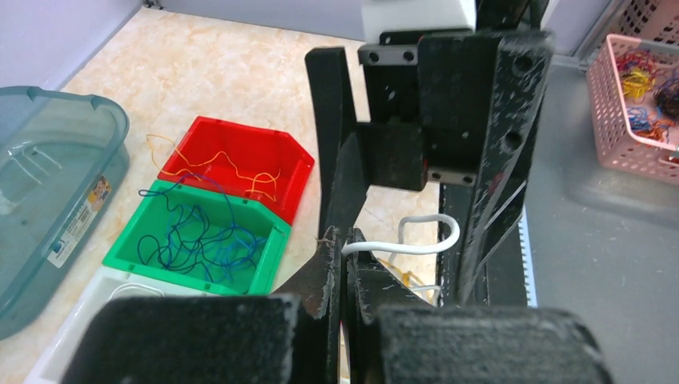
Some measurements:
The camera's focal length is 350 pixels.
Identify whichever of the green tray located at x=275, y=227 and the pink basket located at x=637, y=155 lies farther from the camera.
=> Of the green tray located at x=275, y=227 and the pink basket located at x=637, y=155, the one farther from the camera is the pink basket.
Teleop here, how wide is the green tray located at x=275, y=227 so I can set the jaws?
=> The width of the green tray located at x=275, y=227 is 4.7in.
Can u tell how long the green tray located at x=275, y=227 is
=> End to end, the green tray located at x=275, y=227 spans about 7.2in.
